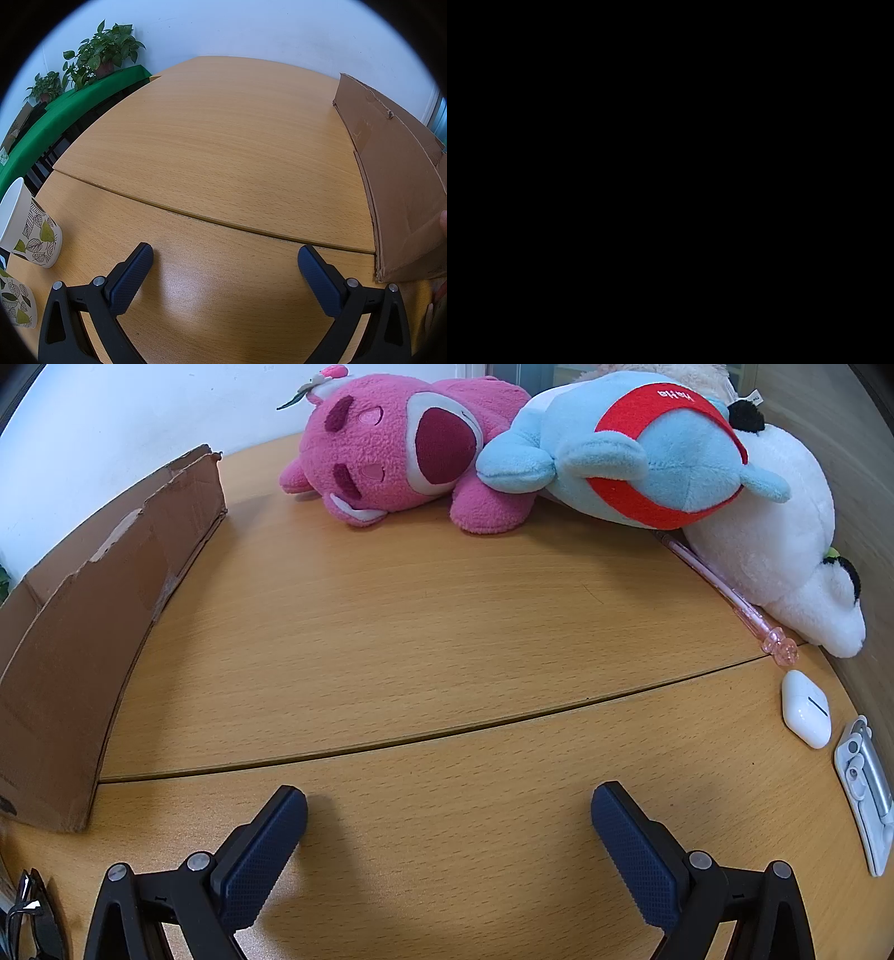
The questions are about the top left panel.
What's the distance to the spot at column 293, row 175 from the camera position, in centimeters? 14.8cm
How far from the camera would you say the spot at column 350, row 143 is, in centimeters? 19.7cm
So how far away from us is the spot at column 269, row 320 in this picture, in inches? 3.3in
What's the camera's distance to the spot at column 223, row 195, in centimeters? 13.4cm
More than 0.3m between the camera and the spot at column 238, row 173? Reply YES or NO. NO
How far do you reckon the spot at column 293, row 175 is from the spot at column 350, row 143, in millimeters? 145mm
